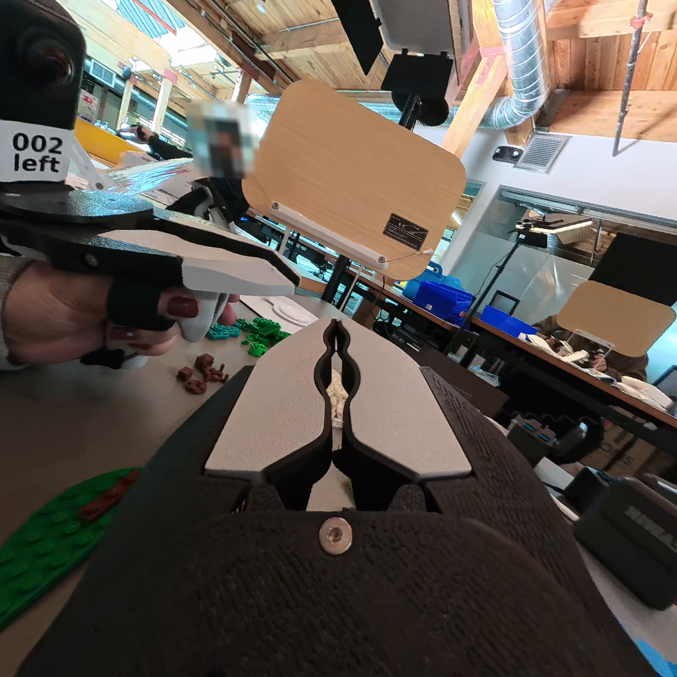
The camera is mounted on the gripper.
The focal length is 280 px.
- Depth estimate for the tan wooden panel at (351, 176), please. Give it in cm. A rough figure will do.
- 47 cm
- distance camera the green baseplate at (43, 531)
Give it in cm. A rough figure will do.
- 11 cm
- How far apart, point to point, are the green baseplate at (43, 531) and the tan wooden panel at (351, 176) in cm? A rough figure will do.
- 52 cm
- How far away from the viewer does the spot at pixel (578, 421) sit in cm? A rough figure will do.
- 125 cm
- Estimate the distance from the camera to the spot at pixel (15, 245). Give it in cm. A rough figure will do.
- 13 cm
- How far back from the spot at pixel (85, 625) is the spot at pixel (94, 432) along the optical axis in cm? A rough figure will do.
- 12 cm
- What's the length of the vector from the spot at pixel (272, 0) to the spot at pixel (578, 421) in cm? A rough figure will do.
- 609 cm
